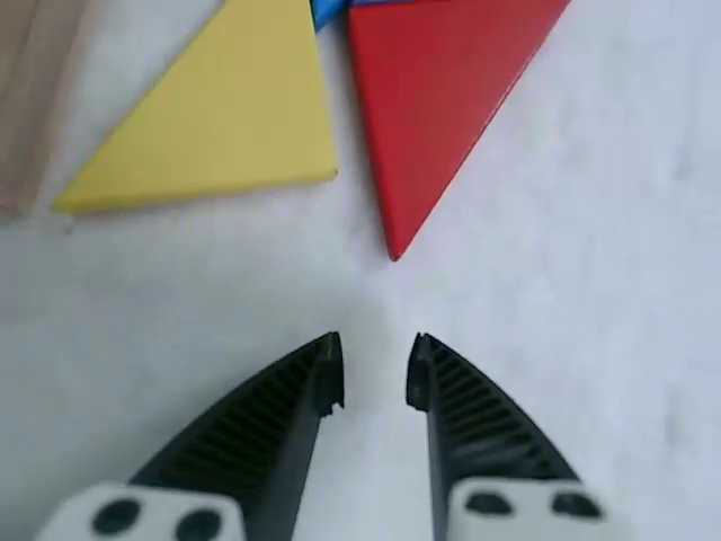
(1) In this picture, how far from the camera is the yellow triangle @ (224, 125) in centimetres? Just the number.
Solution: 14
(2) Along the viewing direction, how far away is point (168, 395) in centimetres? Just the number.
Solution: 13
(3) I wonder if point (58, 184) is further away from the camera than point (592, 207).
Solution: no
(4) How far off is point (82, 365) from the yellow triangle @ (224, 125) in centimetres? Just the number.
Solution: 7
